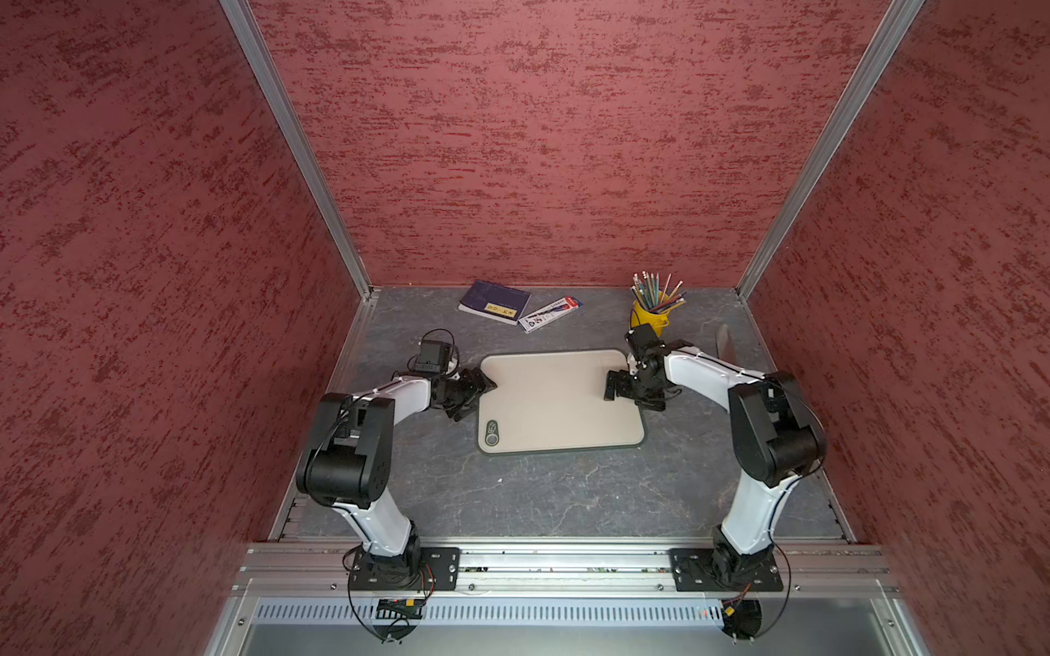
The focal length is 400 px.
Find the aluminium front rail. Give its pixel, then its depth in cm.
(836, 599), 77.5 cm
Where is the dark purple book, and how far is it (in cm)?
(490, 301), 118.7 cm
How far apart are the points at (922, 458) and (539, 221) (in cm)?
92.8
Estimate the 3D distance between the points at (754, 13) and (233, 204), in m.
1.018
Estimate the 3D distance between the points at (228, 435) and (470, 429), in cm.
46.1
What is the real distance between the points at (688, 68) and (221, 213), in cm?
92.0
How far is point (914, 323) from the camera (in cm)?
71.1
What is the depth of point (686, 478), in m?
0.876
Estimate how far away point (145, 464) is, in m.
0.566
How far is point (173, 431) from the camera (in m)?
0.609
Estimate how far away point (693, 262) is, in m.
1.196
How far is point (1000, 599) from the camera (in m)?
0.579
